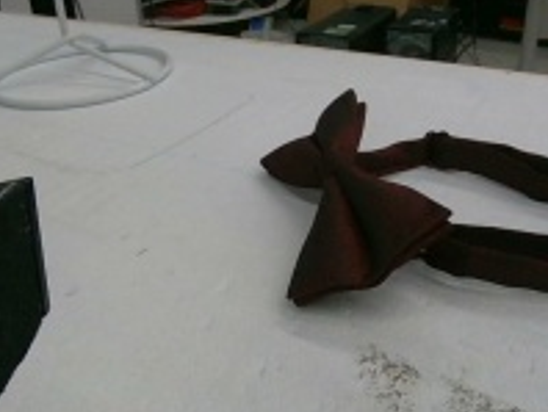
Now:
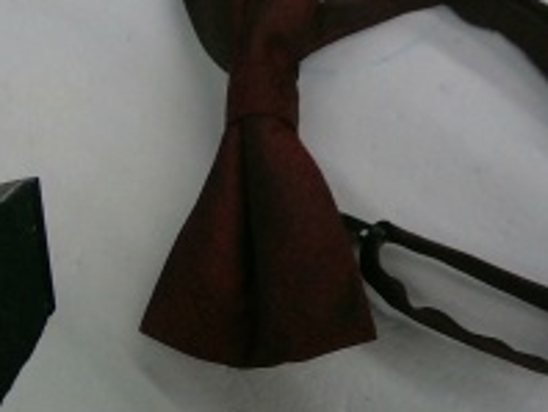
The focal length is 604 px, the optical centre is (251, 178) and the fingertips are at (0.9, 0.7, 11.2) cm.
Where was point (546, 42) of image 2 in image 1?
[496, 162]
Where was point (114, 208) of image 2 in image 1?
[246, 260]
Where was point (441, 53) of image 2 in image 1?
[435, 183]
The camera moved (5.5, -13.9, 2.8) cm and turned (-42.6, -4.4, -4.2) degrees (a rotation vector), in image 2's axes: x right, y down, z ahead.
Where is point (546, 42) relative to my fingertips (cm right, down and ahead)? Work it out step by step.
Match in image 1: (496, 162)
Lens distortion: small
Without the rotation = (496, 162) rotated by (42.6, 4.4, 4.2) degrees = (684, -388)
Disparity in y = -388 - 42 = -430 px
Pixels from centre = -388 - 178 = -566 px
Depth = (focal length · move down - pixels from centre · move ahead) / disparity = (604 · (-13.9) - (-566) · 2.8) / (-430) = (-8395.6 - (-1584.8)) / (-430) = -6810.8 / (-430) = 15.8 cm
Right of the camera = (x - centre x) · depth / focal length = (546 - 251) · 15.8 / 604 = 7.7 cm
Down from the camera = (y - centre y) · depth / focal length = (42 - 178) · 15.8 / 604 = -3.6 cm
Offset = (right, down, depth) - fingertips = (7.7, -3.6, 15.8) - (0.9, 0.7, 11.2) = (6.8, -4.3, 4.6) cm
Between the fingers? no
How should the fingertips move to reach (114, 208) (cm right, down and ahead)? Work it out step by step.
Match in image 1: (246, 260)
Lens distortion: small
Without the rotation = (246, 260) rotated by (42.6, 4.4, 4.2) degrees = (311, -242)
Disparity in y = -242 - 208 = -450 px
Pixels from centre = -242 - 178 = -420 px
Depth = (focal length · move down - pixels from centre · move ahead) / disparity = (604 · (-13.9) - (-420) · 2.8) / (-450) = (-8395.6 - (-1176)) / (-450) = -7219.6 / (-450) = 16.0 cm
Right of the camera = (x - centre x) · depth / focal length = (114 - 251) · 16.0 / 604 = -3.6 cm
Down from the camera = (y - centre y) · depth / focal length = (208 - 178) · 16.0 / 604 = 0.8 cm
Offset = (right, down, depth) - fingertips = (-3.6, 0.8, 16.0) - (0.9, 0.7, 11.2) = (-4.5, 0.1, 4.8) cm
Between the fingers? no
